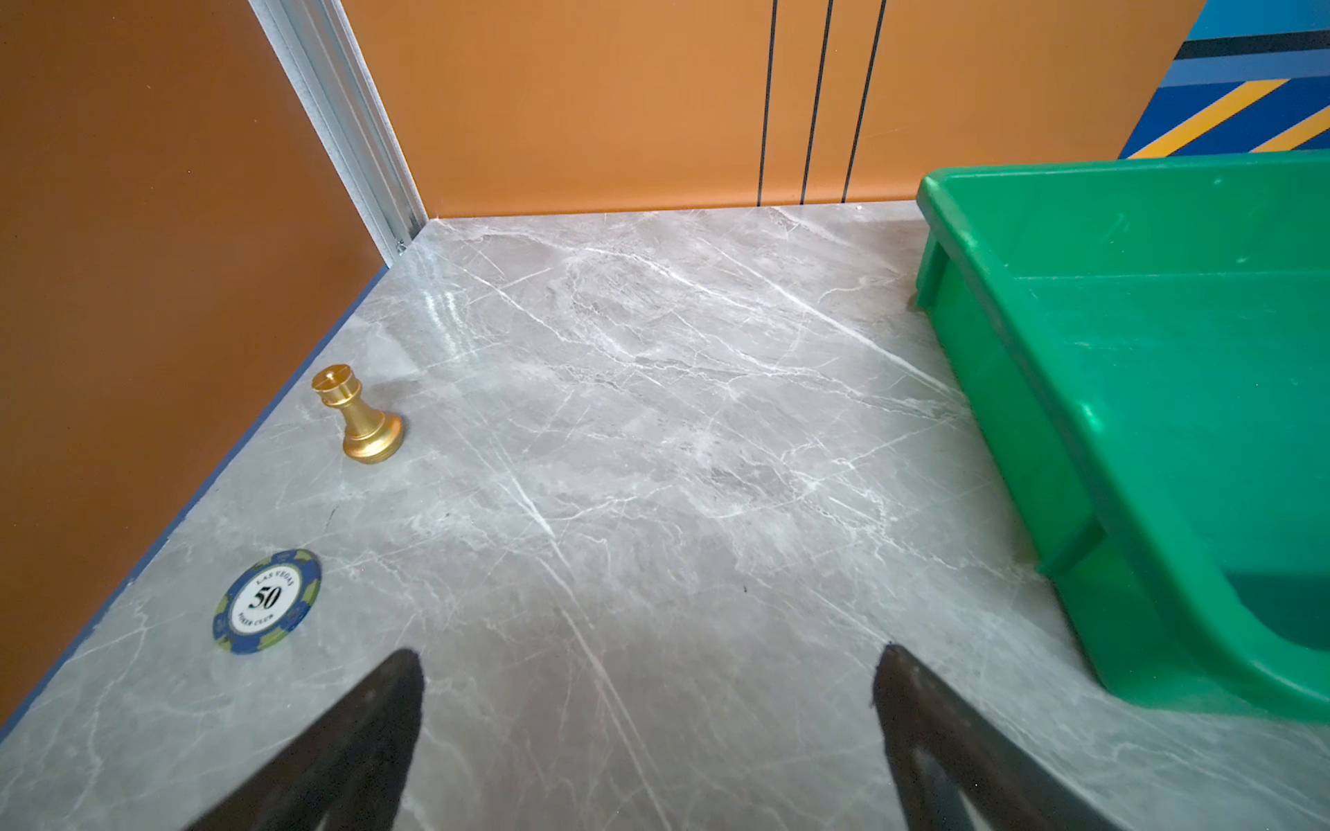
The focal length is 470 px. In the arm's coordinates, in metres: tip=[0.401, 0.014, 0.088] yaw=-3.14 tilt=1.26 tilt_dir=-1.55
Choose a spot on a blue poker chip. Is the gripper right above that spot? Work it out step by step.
Blue poker chip: pixel (265, 602)
Where the gripper would land: (667, 757)
Offset right in the image ≈ -0.165 m
Offset up in the image ≈ 0.052 m
Image right, in the arm's axes = (cos(yaw), sin(yaw)) = (cos(-3.14), sin(-3.14)) = (-1.000, -0.002)
Image up, in the arm's axes = (-sin(yaw), cos(yaw)) = (0.002, -1.000)
Move = offset right · image right + offset up · image up = -0.165 · (-1.000, -0.002) + 0.052 · (0.002, -1.000) = (0.165, -0.052) m
Target = tip + move = (0.401, 0.014) + (0.165, -0.052) = (0.566, -0.038) m
Distance to move = √(0.165² + (-0.052)²) = 0.173 m
Lined up (within 0.02 m)? 0.173 ≥ 0.02, so no
